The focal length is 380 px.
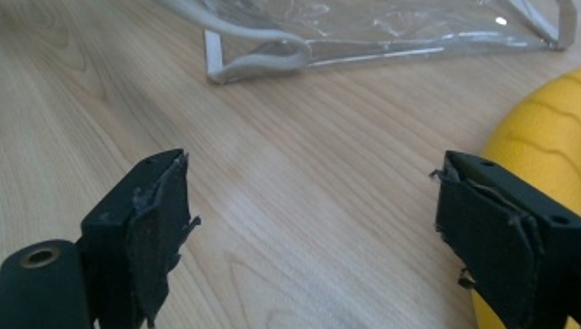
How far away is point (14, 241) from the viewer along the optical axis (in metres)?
0.169

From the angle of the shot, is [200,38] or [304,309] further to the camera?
[200,38]

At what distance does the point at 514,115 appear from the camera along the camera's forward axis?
170 mm

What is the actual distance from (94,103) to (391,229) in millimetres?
190

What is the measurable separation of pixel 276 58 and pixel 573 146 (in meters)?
0.158

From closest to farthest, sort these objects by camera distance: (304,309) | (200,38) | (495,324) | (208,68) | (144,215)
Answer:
(144,215)
(495,324)
(304,309)
(208,68)
(200,38)

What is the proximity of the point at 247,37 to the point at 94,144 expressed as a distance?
0.343 feet

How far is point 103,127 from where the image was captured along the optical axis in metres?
0.216

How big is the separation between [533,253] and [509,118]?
120 mm

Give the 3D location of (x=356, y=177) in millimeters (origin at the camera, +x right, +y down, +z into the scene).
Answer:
(33, 6, 190)

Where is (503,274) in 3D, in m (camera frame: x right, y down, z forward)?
(0.043, 0.022, 0.078)

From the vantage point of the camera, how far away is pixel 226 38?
0.269 meters

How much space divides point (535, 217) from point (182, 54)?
0.242 m

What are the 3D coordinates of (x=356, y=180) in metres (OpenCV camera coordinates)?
(0.033, 0.008, 0.189)

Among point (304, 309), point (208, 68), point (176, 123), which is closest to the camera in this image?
point (304, 309)

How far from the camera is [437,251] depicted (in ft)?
0.538

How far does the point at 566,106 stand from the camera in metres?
0.161

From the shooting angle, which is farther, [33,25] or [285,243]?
[33,25]

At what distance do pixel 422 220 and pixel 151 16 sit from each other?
0.258 m

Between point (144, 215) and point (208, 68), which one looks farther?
point (208, 68)

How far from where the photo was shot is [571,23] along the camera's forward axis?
24.1 centimetres

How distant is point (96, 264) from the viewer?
0.067m

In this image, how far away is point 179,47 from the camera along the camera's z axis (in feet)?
0.879
